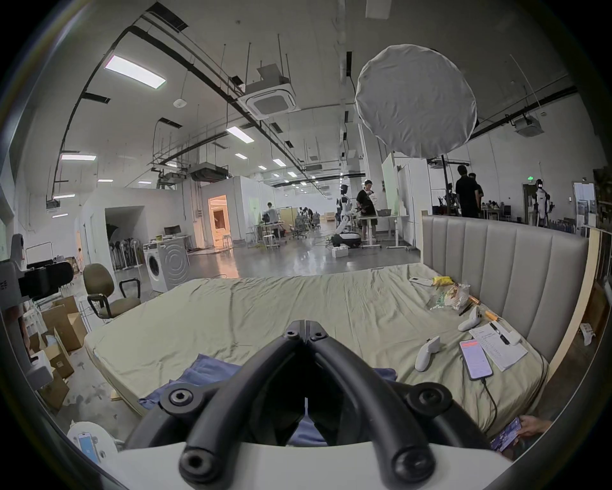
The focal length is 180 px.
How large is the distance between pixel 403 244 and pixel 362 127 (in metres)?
4.349

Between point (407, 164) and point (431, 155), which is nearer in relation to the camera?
point (431, 155)

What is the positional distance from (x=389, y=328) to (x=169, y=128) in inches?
335.97

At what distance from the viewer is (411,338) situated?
0.483 metres

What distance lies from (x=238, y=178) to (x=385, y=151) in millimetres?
5896

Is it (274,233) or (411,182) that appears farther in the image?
(274,233)

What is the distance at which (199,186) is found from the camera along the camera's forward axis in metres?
7.218

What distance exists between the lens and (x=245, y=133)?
423.6 cm

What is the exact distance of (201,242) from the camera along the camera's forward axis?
23.497ft

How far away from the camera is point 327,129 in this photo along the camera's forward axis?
23.718ft

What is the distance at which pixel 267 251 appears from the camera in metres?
5.393

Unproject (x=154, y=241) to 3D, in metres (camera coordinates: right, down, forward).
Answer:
(-2.341, -0.048, 2.156)

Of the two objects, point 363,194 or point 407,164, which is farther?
point 363,194

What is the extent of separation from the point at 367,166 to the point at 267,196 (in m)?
4.600

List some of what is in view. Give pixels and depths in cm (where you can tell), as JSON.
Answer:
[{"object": "headboard", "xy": [496, 264]}, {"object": "phone", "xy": [474, 357]}, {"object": "shirt", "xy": [204, 368], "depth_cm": 41.8}]

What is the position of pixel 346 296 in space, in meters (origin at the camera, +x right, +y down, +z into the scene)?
(0.203, 0.260, 0.882)

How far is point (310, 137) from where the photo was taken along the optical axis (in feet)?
25.143

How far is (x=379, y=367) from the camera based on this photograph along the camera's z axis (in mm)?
405
